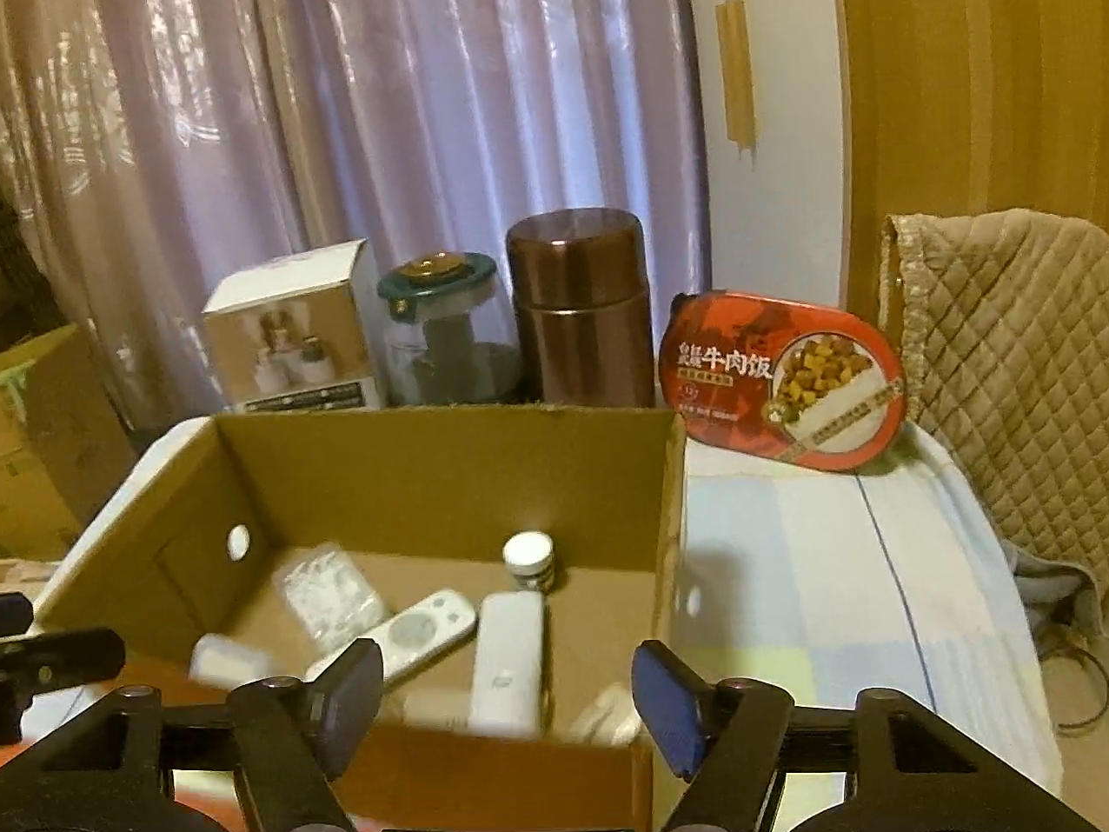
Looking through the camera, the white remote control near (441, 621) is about 40.6 centimetres away.
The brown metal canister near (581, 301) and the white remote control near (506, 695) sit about 29.1 centimetres from each other.
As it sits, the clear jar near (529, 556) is 3.3 centimetres tall.
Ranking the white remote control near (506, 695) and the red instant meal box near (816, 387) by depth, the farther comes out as the red instant meal box.
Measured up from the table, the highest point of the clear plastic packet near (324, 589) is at 2.8 centimetres.
